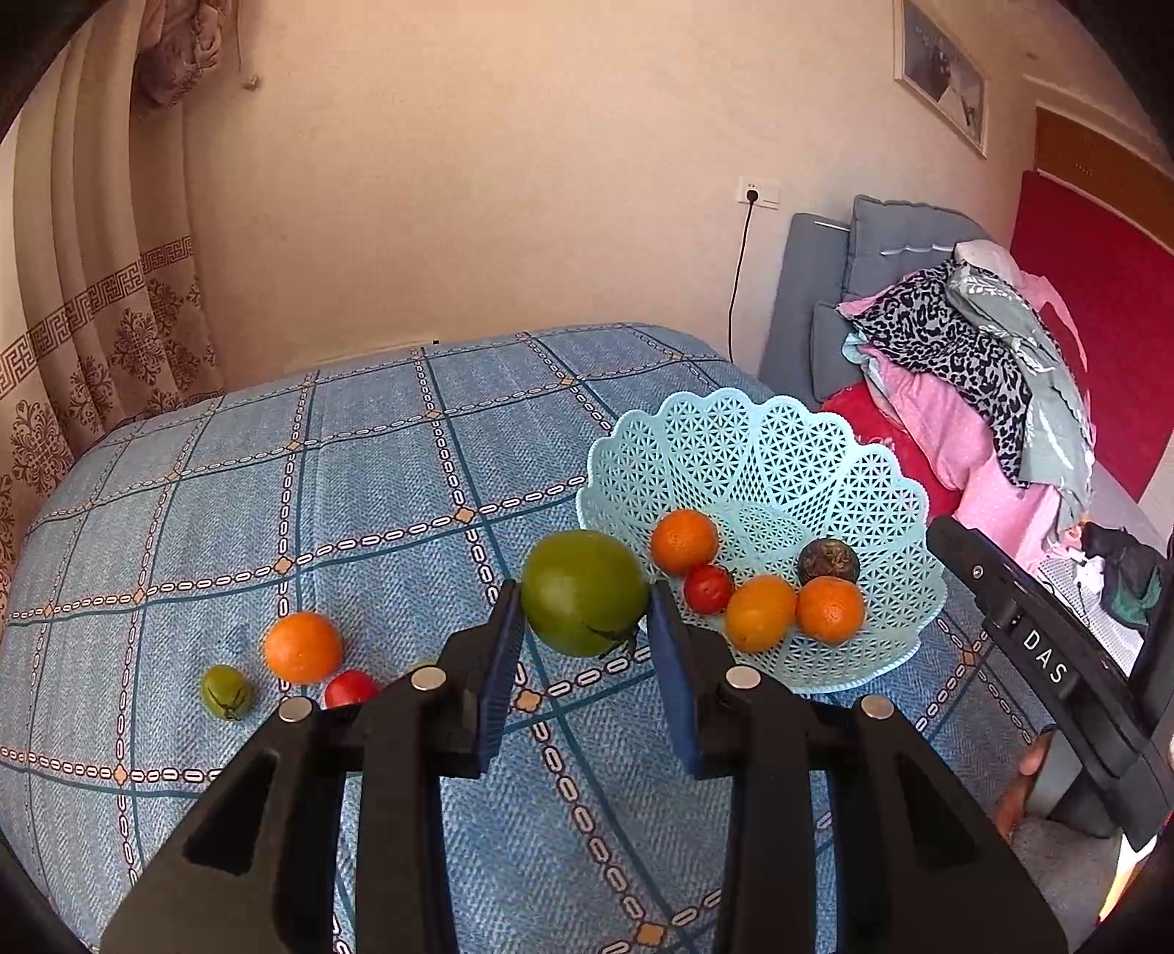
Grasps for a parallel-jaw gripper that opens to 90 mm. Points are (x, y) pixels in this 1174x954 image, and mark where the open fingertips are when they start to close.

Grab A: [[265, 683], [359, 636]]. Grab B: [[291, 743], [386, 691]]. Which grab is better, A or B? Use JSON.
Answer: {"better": "A", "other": "misses"}

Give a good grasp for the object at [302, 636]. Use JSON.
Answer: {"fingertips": [[256, 699], [367, 618]]}

